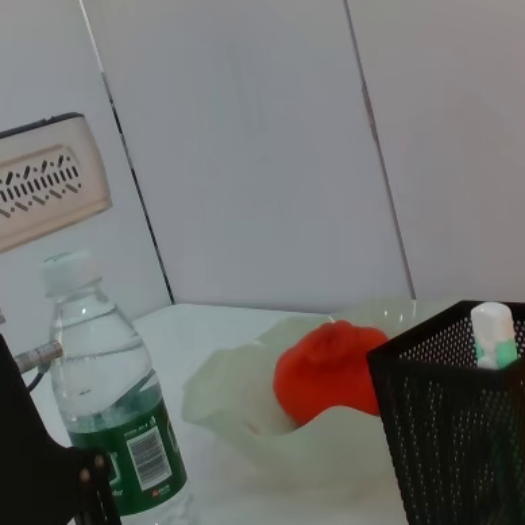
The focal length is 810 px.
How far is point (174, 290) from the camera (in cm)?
106.5
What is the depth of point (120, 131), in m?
1.029
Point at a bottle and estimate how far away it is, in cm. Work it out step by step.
Location: (118, 420)
Opposite edges: (61, 416), (159, 386)
Span in the image = √((159 - 61)² + (416 - 386)²) = 102 px
Real span ≈ 5.8 cm
Depth = focal length · real span / span in the image = 810 · 5.8 / 102 = 46.1 cm
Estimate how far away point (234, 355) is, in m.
0.614
